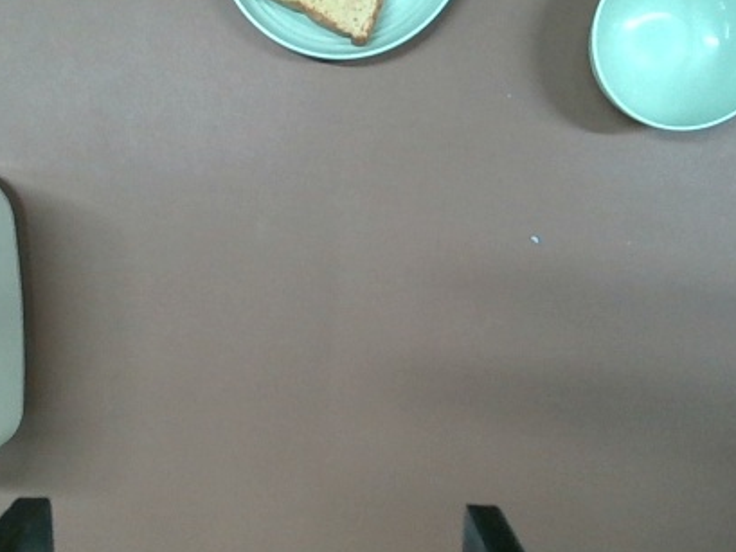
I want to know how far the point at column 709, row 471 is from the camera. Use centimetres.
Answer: Looking through the camera, the point at column 709, row 471 is about 62.5 centimetres away.
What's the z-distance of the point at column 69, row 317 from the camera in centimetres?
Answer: From the lens, the point at column 69, row 317 is about 59.9 centimetres away.
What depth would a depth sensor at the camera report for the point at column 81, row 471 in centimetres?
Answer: The estimated depth of the point at column 81, row 471 from the camera is 62.0 centimetres.
